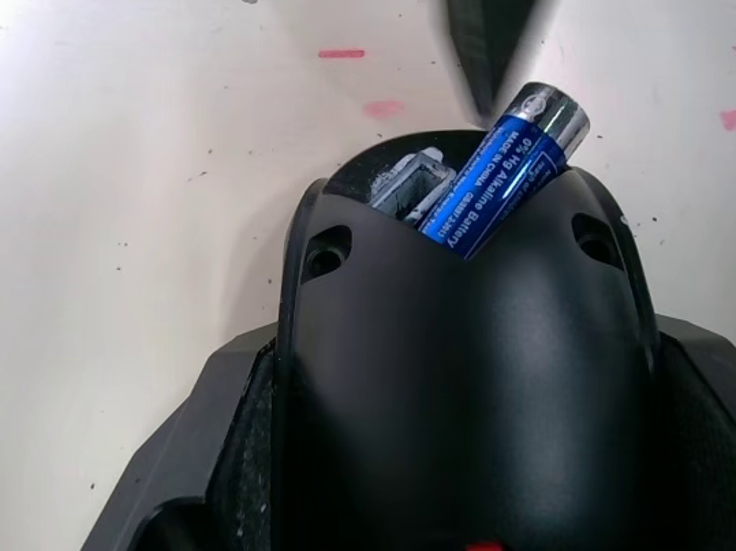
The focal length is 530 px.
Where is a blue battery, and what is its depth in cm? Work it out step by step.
Location: (542, 128)
Opposite edges: (451, 249), (568, 96)
Size in the image = sqrt((568 - 451)^2 + (249 - 96)^2) = 193 px
True size: about 3.2 cm
Distance from the camera = focal length * true size / size in the image = 530 * 3.2 / 193 = 8.8 cm
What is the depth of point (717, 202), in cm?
11.2
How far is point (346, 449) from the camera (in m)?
0.07
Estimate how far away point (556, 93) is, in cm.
8.7
